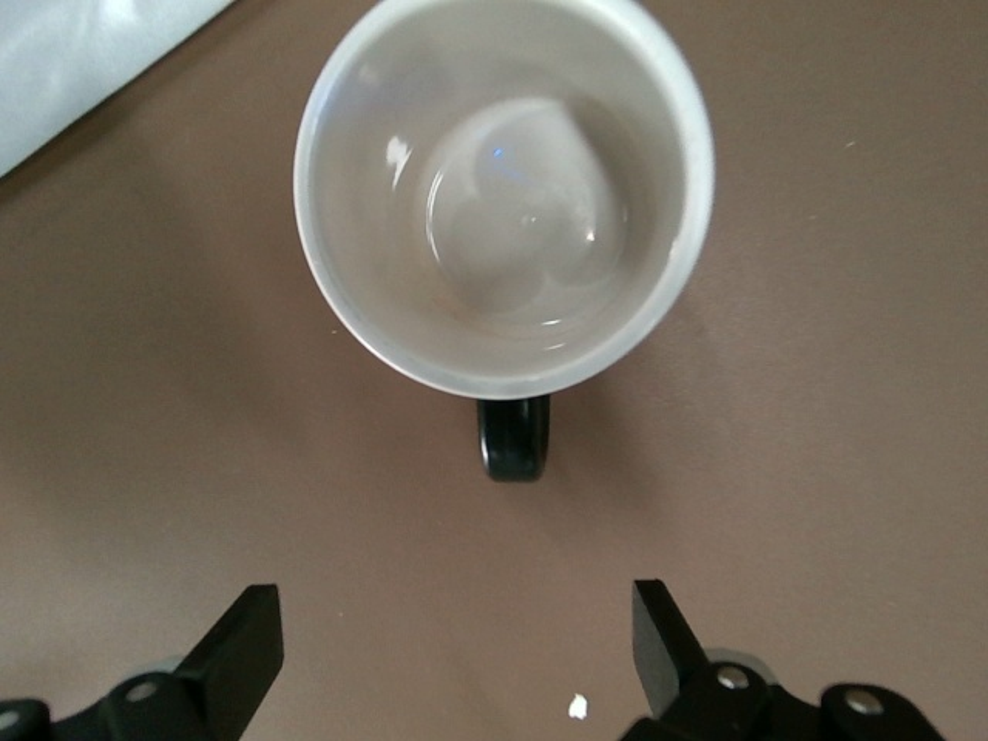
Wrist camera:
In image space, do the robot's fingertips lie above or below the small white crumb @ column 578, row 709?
above
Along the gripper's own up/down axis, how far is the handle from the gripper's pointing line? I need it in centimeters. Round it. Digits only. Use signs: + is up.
+4
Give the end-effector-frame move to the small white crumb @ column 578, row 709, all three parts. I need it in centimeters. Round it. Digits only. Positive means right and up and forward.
[+4, -9, +7]
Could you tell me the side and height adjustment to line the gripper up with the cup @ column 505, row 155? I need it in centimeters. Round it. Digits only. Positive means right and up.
[+1, +13]
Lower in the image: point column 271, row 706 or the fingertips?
point column 271, row 706
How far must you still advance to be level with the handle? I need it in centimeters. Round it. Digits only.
3
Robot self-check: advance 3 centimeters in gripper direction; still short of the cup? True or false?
true
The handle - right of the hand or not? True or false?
true
